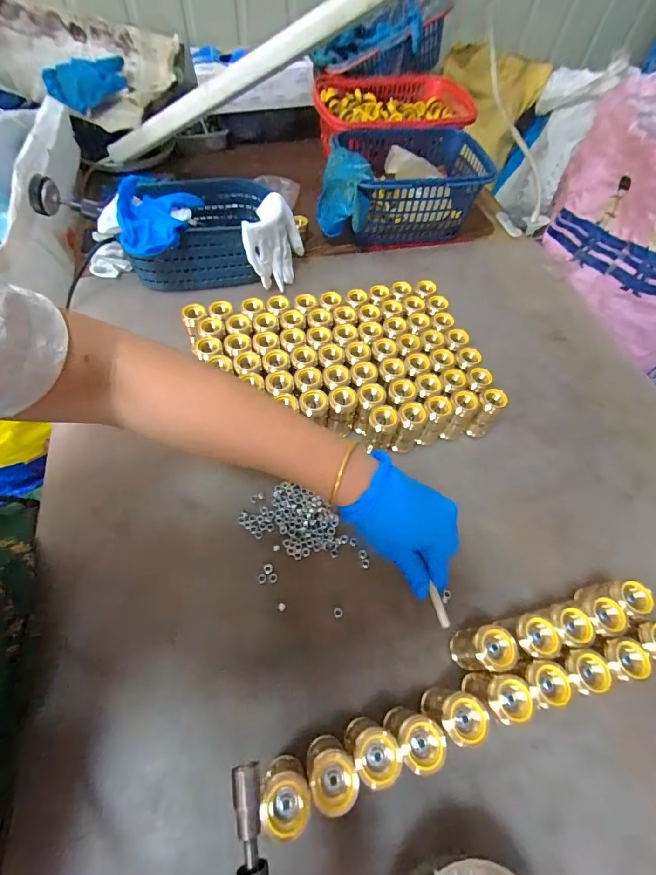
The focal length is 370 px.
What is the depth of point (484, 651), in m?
0.293
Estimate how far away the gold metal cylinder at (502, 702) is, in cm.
29.0
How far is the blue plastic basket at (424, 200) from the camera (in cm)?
65.0
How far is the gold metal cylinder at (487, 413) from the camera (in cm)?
43.8
